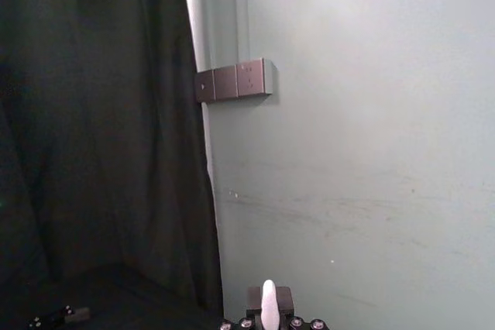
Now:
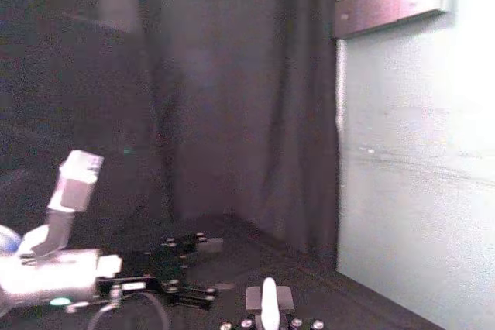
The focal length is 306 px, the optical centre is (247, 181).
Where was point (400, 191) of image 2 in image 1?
[260, 228]
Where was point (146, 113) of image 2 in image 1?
[14, 178]
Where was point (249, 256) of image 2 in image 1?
[128, 307]
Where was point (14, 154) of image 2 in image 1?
out of view
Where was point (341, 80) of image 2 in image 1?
[208, 135]
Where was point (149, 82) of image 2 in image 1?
[15, 148]
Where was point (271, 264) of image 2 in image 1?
[147, 312]
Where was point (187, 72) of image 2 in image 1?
[58, 136]
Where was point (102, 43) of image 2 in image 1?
out of view
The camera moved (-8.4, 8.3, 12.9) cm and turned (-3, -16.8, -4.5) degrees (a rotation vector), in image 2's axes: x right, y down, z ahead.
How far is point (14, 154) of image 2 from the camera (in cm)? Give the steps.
Same point in image 1: out of view, so can't triangulate
Estimated depth ≈ 66.7 cm
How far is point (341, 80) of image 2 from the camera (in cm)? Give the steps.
Same point in image 1: (208, 135)
Lens distortion: small
Without the rotation = (208, 135) rotated by (3, 16.8, 4.5) degrees = (303, 119)
Parallax in y = 119 - 80 = 39 px
Pixels from centre = 119 - 181 = -62 px
Depth = (focal length · move down - pixels from centre · move ahead) / parallax = (306 · 8.3 - (-62) · 12.9) / 39 = (2539.8 - (-799.8)) / 39 = 3339.6 / 39 = 85.6 cm
